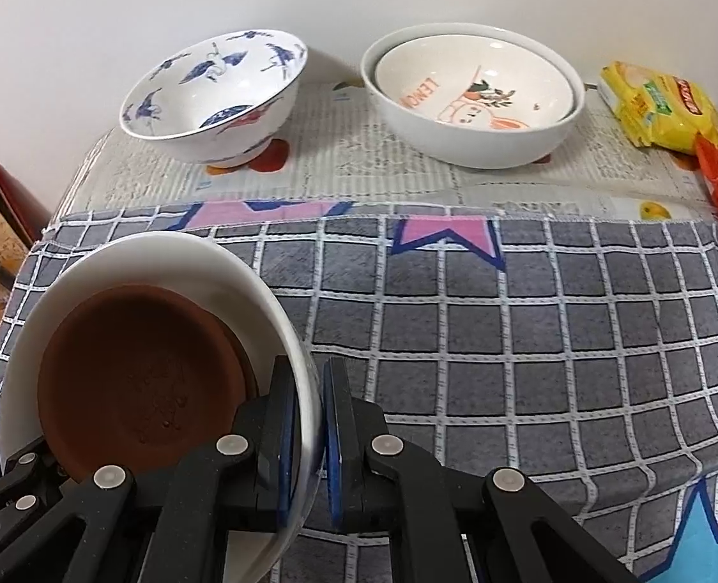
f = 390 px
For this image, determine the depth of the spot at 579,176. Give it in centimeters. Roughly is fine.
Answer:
30 cm
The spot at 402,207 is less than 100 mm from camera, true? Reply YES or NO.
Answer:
NO
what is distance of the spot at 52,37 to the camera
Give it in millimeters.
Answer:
296 mm
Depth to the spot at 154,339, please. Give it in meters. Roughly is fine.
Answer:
0.12 m
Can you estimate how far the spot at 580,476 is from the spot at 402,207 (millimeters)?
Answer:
216 mm
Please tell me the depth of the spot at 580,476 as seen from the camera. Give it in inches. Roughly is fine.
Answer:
7 in
